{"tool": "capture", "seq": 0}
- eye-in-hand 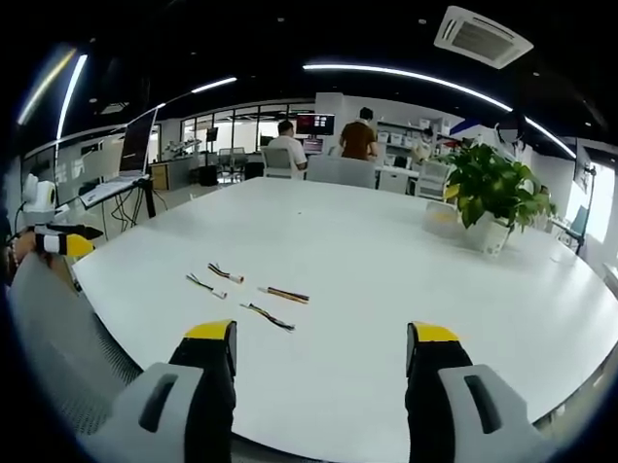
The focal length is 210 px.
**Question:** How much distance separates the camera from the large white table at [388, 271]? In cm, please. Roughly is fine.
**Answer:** approximately 39cm

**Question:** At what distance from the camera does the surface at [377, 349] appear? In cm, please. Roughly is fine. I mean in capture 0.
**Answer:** approximately 22cm

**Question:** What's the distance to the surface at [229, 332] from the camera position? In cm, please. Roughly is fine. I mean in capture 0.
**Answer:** approximately 9cm

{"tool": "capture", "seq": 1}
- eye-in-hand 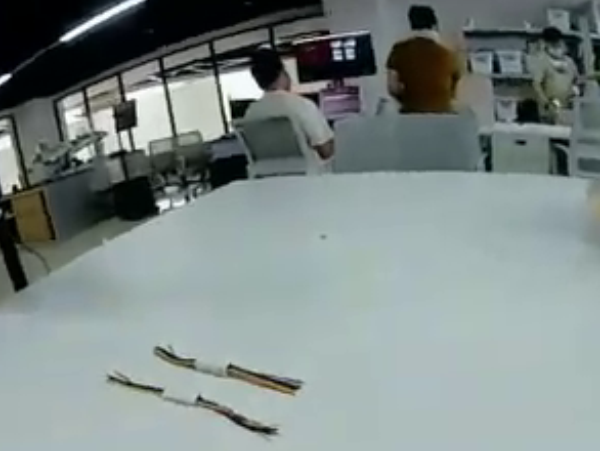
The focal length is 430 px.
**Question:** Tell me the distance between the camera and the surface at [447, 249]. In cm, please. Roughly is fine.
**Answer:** approximately 57cm

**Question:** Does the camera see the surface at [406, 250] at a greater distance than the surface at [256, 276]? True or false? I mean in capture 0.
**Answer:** true

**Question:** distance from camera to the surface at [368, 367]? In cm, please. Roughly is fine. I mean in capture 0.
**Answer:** approximately 19cm

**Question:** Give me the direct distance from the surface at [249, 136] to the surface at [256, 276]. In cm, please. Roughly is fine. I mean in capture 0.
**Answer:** approximately 621cm

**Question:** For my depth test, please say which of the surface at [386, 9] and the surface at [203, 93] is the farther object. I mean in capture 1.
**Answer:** the surface at [203, 93]

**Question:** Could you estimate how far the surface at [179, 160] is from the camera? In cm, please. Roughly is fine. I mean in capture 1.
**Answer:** approximately 553cm

